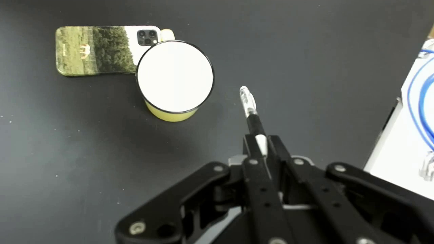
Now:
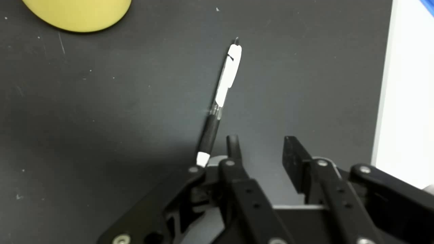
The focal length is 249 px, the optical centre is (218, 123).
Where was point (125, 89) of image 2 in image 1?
[182, 156]
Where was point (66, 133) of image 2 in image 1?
[147, 174]
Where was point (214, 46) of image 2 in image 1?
[240, 139]
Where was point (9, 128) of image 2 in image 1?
[122, 166]
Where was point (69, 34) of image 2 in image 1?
[162, 120]
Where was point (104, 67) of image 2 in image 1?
[174, 142]
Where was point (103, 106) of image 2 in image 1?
[169, 164]
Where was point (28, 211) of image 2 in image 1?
[121, 211]
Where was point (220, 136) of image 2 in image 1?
hidden
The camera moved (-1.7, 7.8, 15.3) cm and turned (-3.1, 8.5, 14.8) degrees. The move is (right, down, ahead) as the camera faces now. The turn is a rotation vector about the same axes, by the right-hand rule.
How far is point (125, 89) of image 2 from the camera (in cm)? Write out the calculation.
In image 1: (182, 156)
Lens distortion: small
With the camera's turn undone = (182, 156) rotated by (3.1, -8.5, -14.8) degrees = (152, 156)
Disparity in y = 156 - 89 = 67 px
Pixels from centre = 156 - 123 = 33 px
Depth = (focal length × move down - pixels from centre × move ahead) / disparity = (249 × 7.8 - 33 × 15.3) / 67 = (1942.2 - 504.9) / 67 = 1437.3 / 67 = 21.5 cm
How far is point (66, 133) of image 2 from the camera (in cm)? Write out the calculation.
In image 1: (147, 174)
Lens distortion: small
With the camera's turn undone = (147, 174) rotated by (3.1, -8.5, -14.8) degrees = (121, 184)
Disparity in x = 121 - 66 = 55 px
Pixels from centre = 121 - 218 = -97 px
Depth = (focal length × move right - pixels from centre × move ahead) / disparity = (249 × (-1.7) - (-97) × 15.3) / 55 = (-423.3 - (-1484.1)) / 55 = 1060.8 / 55 = 19.3 cm
